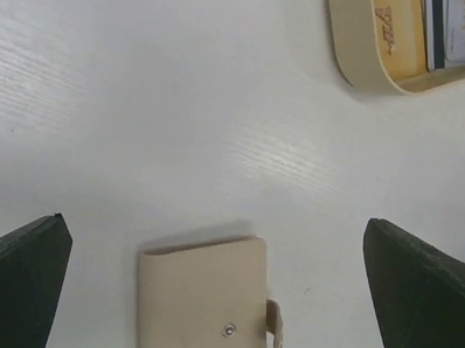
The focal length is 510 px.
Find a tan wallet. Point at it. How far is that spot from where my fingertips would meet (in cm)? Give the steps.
Where the fingertips would meet: pixel (217, 226), depth: about 14.9 cm
Tan wallet: pixel (207, 313), depth: about 28.7 cm
Ahead = object depth - fingertip depth = 28.7 - 14.9 = 13.8 cm
Right of the fingertips: about -1.0 cm
Down from the fingertips: about 6.4 cm
Distance = sqrt(ahead^2 + right^2 + down^2) = sqrt(13.8^2 + (-1.0)^2 + 6.4^2) = 15.2 cm
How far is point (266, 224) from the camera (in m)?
0.325
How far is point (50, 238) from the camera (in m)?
0.135
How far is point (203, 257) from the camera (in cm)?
28.4
